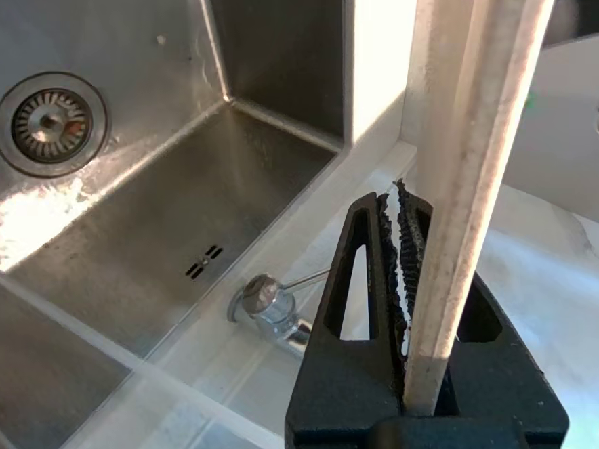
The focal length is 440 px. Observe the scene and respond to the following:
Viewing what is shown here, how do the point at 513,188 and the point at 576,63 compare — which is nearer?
the point at 576,63

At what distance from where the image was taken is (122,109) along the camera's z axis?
55.3cm

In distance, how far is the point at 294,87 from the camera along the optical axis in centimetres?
58.9

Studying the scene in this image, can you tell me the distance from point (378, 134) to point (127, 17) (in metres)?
0.364

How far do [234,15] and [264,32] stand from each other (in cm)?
4.6

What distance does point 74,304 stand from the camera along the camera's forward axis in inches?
19.48

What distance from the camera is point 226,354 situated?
536 mm

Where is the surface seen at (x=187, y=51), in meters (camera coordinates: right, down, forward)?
(-0.144, -0.224, 0.584)

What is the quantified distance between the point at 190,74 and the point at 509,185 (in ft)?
1.739

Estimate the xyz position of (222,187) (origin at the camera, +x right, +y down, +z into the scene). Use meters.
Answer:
(-0.099, -0.049, 0.585)

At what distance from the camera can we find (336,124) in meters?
0.598

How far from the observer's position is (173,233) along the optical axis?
1.789 ft

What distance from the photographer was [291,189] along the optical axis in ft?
1.908

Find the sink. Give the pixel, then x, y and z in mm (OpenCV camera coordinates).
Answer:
(122, 201), at (-218, -29, 572)

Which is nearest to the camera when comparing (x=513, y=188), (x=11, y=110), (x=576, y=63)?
(x=11, y=110)

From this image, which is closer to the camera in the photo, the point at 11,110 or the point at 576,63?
the point at 11,110

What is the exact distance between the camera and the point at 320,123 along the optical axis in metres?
0.610

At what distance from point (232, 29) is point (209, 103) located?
0.120 metres
